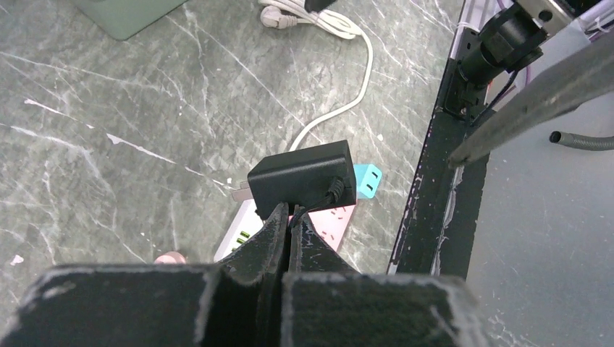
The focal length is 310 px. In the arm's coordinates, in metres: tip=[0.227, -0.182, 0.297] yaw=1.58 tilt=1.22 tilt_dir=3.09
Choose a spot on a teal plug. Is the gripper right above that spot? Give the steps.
Teal plug: pixel (367, 173)
Going straight down, the gripper lands at: (263, 255)
Offset right in the image ≈ 0.119 m
Offset up in the image ≈ 0.097 m
Image right, in the arm's axes = (cos(yaw), sin(yaw)) = (cos(1.58), sin(1.58)) = (-0.009, 1.000)
Image up, in the arm's axes = (-sin(yaw), cos(yaw)) = (-1.000, -0.009)
Move = offset right × image right + offset up × image up = 0.119 × (-0.009, 1.000) + 0.097 × (-1.000, -0.009) = (-0.098, 0.118) m
Target = tip + move = (0.227, -0.182) + (-0.098, 0.118) = (0.129, -0.064) m
Distance to move = √((-0.098)² + 0.118²) = 0.153 m
Lined up (within 0.02 m)? 0.153 ≥ 0.02, so no
